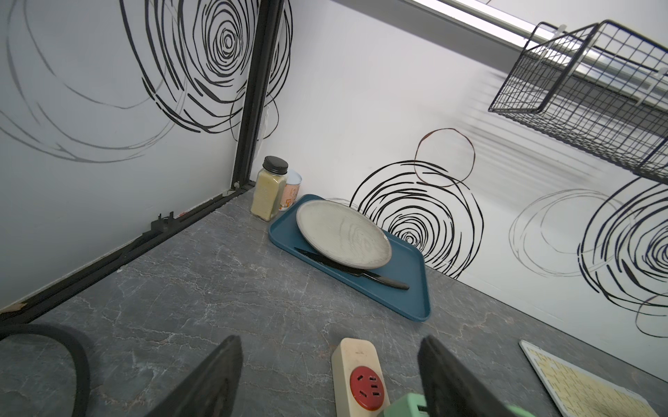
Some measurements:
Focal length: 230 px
Input: Hey, how wide's the spice jar at x=270, y=184? (Unit: inches) Leave out the unit.
Output: 1.9
Input: What is the depth value of the spice jar at x=270, y=184? (Unit: inches) Leave out the unit.
Output: 16.0
Input: Camera-to-plate at x=337, y=229 range? (Unit: inches) Leave out the unit.
Output: 19.1
